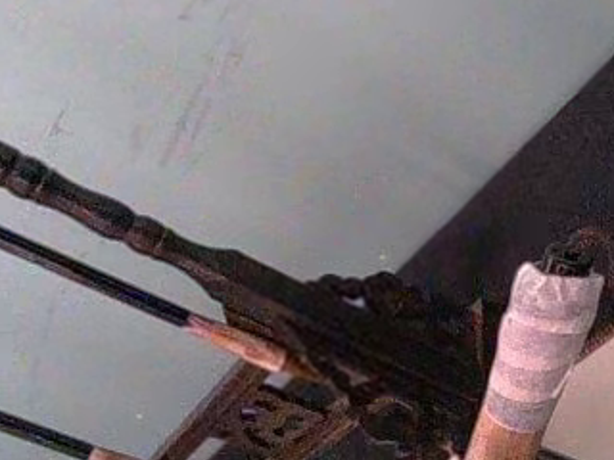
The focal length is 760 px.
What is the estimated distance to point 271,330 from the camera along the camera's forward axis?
0.275 meters

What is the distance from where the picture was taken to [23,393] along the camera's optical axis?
658 millimetres

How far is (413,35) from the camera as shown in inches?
14.69

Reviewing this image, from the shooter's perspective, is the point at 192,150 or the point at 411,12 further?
the point at 192,150

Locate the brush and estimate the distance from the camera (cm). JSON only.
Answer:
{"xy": [503, 439], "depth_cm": 15.1}

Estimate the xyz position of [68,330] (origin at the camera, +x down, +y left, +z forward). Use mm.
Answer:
(76, 178, 587)

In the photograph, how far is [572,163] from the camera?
34.6 centimetres

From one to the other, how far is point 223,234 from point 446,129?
6.41 inches

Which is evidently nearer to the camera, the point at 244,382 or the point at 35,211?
the point at 244,382

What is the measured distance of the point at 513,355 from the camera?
137mm

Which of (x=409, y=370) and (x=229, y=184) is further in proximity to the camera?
(x=229, y=184)

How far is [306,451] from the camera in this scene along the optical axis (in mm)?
338

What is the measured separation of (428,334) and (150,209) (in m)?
0.240

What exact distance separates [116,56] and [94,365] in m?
0.293

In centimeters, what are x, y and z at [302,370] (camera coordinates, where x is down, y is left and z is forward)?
(5.2, 0.1, 27.8)

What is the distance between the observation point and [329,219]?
469 mm

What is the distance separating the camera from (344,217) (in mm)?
466

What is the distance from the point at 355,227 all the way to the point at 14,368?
33.1 centimetres
